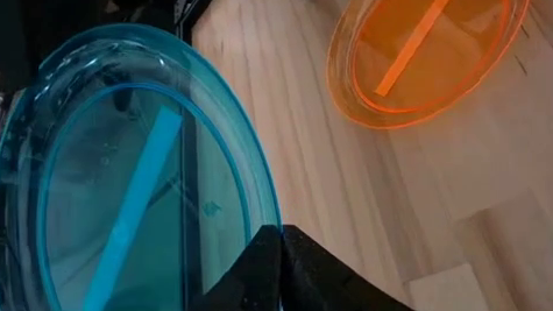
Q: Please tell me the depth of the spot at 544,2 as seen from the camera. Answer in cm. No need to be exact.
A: 24 centimeters.
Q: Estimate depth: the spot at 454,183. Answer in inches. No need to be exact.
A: 10 inches.
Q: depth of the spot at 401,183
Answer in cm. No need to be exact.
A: 28 centimeters.
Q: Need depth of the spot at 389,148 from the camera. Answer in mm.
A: 296 millimeters.
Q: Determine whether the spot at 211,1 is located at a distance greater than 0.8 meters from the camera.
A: Nope.
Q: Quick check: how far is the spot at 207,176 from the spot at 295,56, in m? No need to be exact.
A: 0.32 meters.
